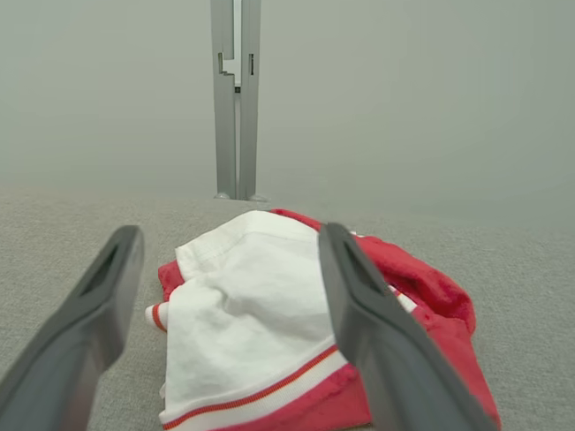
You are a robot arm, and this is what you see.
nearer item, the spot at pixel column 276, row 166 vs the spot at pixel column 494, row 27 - The spot at pixel column 494, row 27.
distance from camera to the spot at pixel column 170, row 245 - 15.9 inches.
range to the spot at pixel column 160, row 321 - 9.1 inches.
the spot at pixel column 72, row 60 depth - 29.6 inches.
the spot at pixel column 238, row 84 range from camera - 30.0 inches.
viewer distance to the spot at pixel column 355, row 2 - 27.1 inches.
